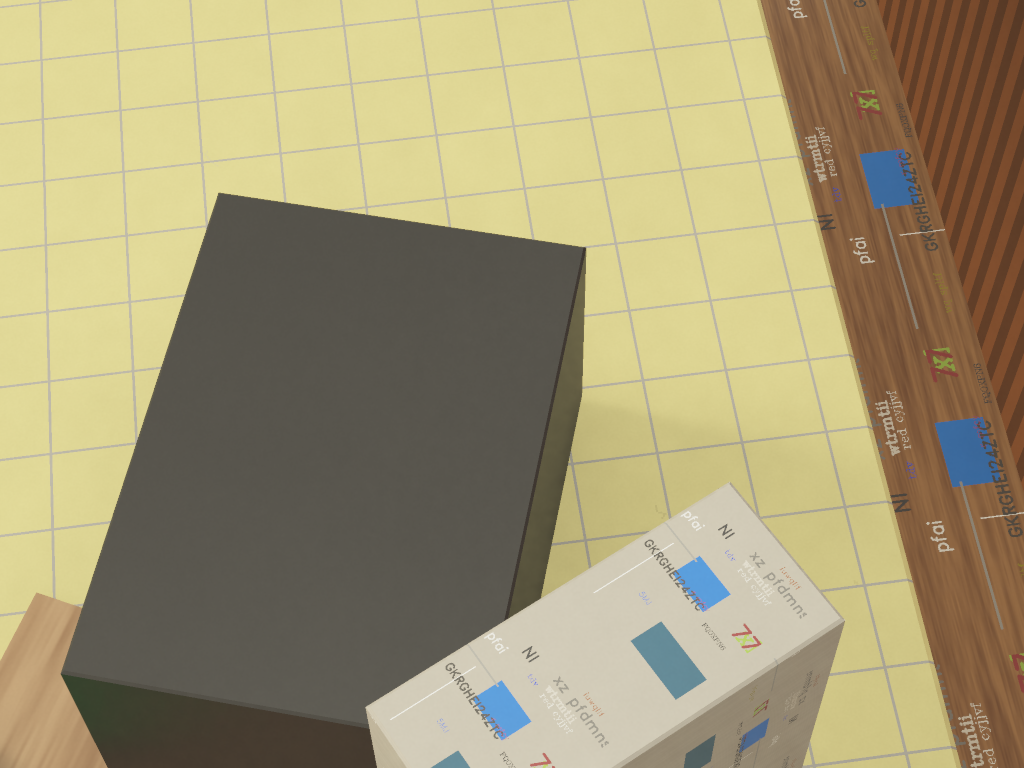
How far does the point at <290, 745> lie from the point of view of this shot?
55.5cm
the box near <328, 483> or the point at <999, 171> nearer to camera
the box near <328, 483>
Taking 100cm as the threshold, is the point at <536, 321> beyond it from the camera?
no
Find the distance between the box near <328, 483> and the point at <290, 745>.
7.1cm
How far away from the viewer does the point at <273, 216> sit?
61.6cm
